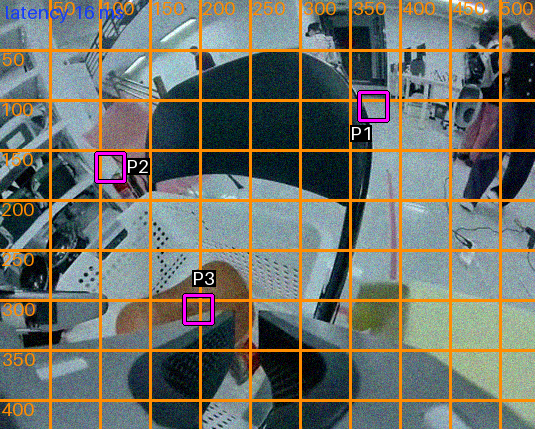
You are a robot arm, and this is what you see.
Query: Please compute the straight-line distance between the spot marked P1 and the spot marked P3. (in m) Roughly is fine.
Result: Somewhere around 4.33m.
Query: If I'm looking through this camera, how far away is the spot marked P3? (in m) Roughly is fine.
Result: Somewhere near 0.31m.
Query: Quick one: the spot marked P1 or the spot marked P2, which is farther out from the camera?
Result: The spot marked P1 is farther.
